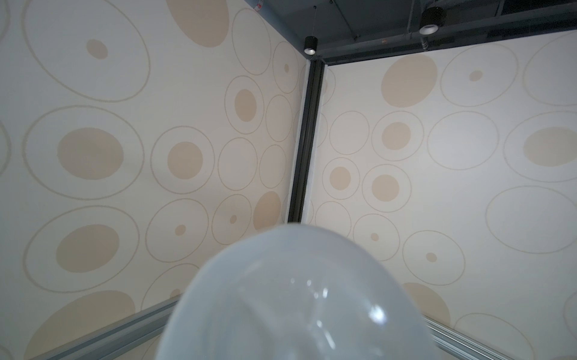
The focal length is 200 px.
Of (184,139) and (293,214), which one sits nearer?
(184,139)

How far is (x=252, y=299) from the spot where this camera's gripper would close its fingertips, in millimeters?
39

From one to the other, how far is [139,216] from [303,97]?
0.46m

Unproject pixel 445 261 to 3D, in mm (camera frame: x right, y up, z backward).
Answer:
(318, -151, -402)

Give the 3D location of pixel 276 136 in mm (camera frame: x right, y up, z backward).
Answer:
(-25, 102, -500)

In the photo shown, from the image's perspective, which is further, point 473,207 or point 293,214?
point 293,214

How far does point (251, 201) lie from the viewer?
471 mm

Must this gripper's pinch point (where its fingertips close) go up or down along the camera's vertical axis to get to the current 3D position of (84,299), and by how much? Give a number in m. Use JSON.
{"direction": "down", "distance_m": 0.094}

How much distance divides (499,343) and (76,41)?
74.7 cm

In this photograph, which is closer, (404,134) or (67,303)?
(67,303)

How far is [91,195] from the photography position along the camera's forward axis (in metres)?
0.25

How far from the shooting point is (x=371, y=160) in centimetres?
48.5

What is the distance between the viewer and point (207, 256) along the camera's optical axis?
1.317 feet

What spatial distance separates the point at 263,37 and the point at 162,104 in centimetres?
24.9

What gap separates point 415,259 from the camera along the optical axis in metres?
0.43

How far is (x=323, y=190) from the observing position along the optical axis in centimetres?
56.4

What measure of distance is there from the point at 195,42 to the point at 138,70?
9.7 centimetres

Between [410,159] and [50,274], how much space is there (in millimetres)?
597

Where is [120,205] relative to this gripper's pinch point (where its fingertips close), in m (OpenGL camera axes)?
(-0.224, 0.019, -0.180)

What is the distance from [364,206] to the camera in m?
0.50

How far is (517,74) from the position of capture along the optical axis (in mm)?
342

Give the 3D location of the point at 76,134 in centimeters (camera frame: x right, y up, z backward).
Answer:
(-23.9, 4.9, -22.9)

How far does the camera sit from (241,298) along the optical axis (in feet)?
0.27

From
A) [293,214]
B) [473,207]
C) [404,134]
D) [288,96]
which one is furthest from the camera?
[293,214]

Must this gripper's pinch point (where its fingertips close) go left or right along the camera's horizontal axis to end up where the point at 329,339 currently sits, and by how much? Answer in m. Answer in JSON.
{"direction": "right", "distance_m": 0.028}

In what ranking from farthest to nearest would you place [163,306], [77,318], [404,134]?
1. [404,134]
2. [163,306]
3. [77,318]

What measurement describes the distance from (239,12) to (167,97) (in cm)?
20.3
